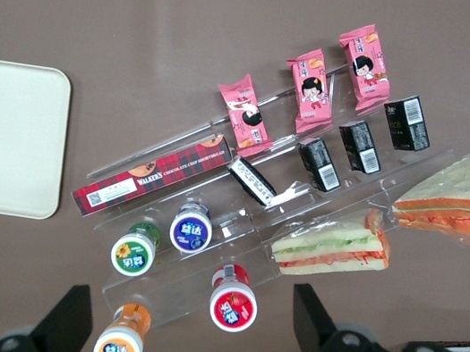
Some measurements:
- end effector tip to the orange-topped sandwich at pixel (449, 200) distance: 0.362 m
